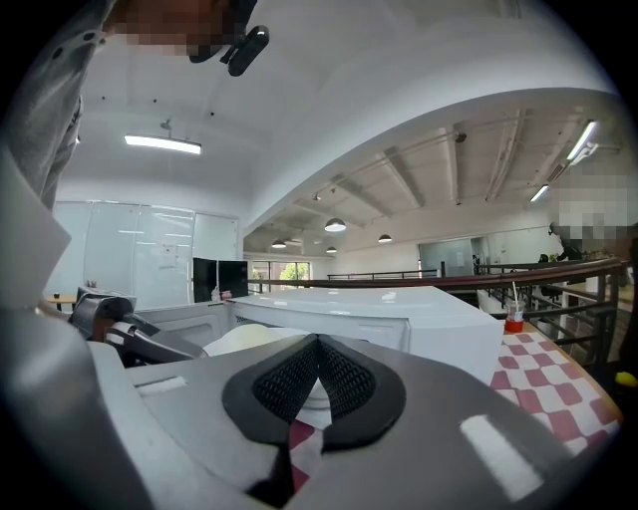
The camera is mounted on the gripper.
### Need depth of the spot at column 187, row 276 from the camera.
Estimated at 7.6 feet.

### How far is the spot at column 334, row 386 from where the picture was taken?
Its depth is about 0.3 feet.

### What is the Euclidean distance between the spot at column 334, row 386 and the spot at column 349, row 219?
I'd say 17.8 feet.

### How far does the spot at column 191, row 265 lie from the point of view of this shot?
7.9 feet.

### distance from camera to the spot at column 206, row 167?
About 8.1 feet.

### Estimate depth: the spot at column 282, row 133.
About 7.2 feet.

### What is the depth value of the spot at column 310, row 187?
5.9 feet from the camera.

